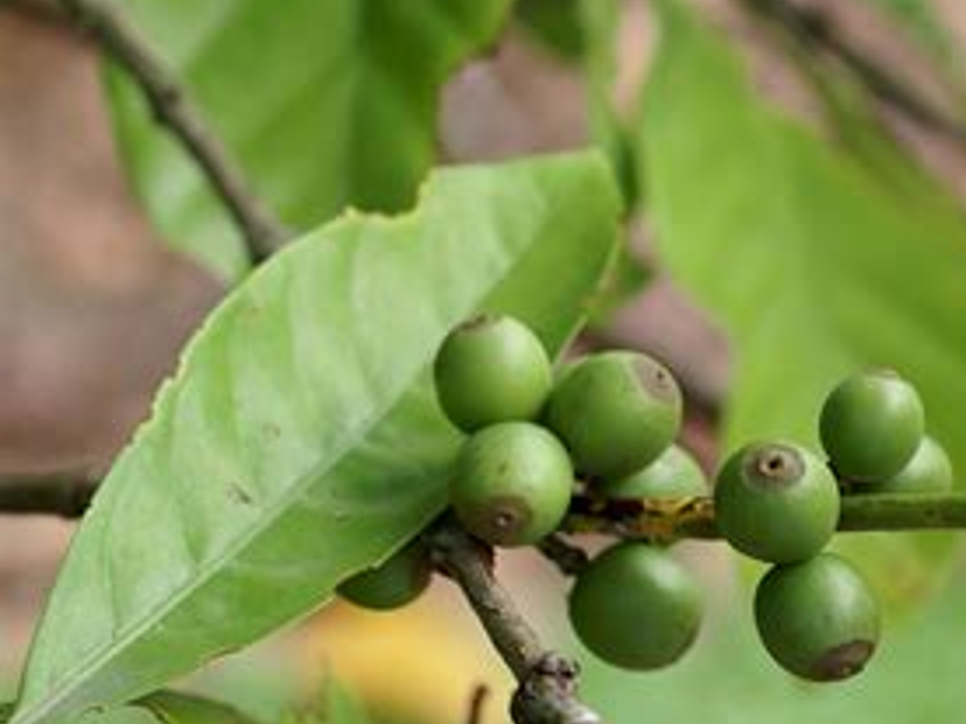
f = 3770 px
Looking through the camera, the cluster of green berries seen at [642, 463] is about 391 mm away.
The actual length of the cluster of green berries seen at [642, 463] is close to 50 mm.
